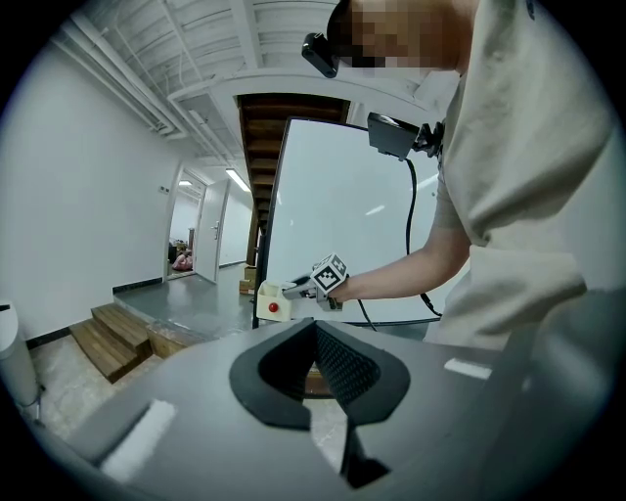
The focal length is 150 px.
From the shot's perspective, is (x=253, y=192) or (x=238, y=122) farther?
(x=253, y=192)

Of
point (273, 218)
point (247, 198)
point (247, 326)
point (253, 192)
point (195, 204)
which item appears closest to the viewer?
point (273, 218)

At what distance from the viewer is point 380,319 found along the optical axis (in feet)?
1.873

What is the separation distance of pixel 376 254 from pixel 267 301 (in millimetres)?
445

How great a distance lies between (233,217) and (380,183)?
11.760 ft

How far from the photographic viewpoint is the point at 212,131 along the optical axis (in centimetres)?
153.9

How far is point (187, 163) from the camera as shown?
199.2 cm

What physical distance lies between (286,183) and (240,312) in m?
1.696

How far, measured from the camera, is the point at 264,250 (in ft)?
1.765

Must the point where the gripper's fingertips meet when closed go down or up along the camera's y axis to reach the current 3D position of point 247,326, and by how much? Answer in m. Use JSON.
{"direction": "down", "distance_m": 0.746}

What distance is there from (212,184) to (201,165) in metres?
0.462

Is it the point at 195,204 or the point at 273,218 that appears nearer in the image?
the point at 273,218

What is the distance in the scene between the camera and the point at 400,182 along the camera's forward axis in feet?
1.914

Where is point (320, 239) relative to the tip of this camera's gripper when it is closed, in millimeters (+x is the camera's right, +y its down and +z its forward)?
(20, -93, 447)

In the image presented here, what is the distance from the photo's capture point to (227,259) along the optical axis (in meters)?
3.450

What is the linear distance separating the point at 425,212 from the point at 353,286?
1.800ft

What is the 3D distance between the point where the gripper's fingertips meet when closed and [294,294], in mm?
317

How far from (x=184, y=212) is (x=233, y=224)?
7.639 ft

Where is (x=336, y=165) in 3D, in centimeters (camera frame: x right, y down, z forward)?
(10.1, -35.1, 56.4)

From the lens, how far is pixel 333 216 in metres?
0.561

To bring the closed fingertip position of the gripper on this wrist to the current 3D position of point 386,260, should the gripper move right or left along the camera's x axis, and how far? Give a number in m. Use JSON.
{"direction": "right", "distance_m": 0.300}

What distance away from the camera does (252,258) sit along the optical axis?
2.929 meters

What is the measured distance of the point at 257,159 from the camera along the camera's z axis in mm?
2018

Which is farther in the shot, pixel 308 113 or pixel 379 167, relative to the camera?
pixel 308 113

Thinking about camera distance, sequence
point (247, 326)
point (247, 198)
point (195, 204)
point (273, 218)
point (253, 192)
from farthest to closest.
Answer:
point (195, 204) > point (247, 198) > point (253, 192) > point (247, 326) > point (273, 218)

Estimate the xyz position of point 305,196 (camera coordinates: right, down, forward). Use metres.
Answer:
(-0.028, -0.209, 0.554)

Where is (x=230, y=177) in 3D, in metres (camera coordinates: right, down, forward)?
(-1.939, -1.700, 3.011)
